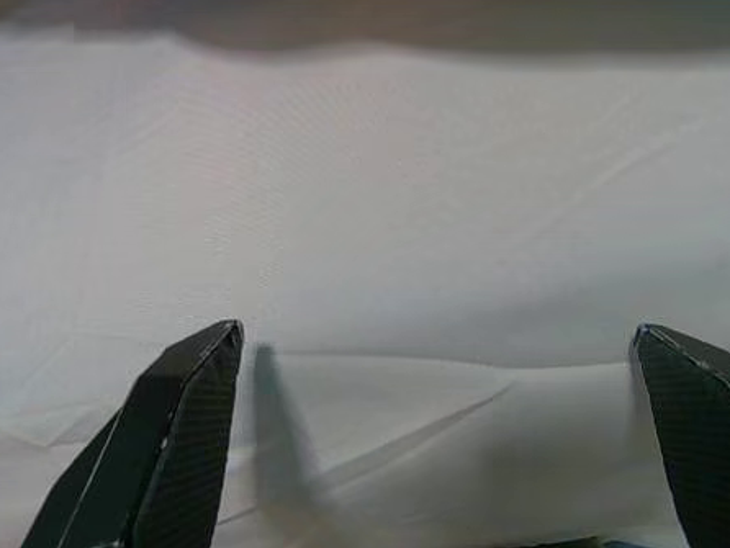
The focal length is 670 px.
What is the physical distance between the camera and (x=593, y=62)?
0.14 m

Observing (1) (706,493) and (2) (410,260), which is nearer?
(1) (706,493)

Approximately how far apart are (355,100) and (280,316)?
51mm

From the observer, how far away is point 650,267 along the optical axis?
4.84 inches

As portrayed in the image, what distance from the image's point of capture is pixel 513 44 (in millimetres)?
144

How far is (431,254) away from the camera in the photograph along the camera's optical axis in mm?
131

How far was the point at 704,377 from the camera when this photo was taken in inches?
3.56

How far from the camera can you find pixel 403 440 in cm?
13.0

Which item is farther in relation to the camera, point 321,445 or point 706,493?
point 321,445

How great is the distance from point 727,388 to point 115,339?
0.11 m

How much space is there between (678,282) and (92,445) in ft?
0.34

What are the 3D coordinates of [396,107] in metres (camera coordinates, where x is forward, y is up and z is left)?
(0.145, 0.037, -0.007)

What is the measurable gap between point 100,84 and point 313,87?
0.06m

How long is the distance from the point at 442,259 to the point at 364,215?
0.062 ft

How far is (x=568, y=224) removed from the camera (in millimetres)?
128

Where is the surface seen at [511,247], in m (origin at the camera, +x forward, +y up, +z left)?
(0.128, 0.005, -0.028)

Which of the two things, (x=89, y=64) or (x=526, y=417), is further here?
(x=89, y=64)

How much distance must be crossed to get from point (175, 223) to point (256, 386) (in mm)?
40

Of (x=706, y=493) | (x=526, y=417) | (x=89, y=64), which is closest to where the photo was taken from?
(x=706, y=493)

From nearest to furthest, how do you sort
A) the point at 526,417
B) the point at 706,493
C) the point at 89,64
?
the point at 706,493, the point at 526,417, the point at 89,64

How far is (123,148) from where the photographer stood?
155 mm

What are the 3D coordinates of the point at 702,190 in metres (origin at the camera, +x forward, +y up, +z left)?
(0.125, 0.016, -0.065)

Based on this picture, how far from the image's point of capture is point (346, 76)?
0.491ft
